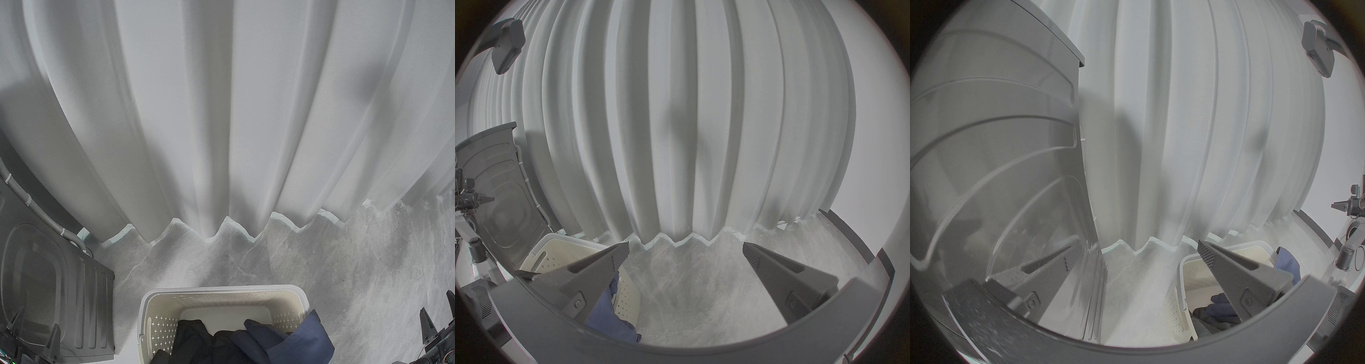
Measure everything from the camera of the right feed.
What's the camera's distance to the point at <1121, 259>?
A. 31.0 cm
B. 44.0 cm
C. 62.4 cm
C.
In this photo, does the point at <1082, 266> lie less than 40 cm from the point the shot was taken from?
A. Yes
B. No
A.
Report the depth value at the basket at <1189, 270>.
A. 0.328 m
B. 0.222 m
A.
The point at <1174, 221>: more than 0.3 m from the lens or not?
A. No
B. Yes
B.
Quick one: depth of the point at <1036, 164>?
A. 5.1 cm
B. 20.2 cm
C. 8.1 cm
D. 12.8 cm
D.
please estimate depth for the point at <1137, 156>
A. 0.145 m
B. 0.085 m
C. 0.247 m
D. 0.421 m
D.
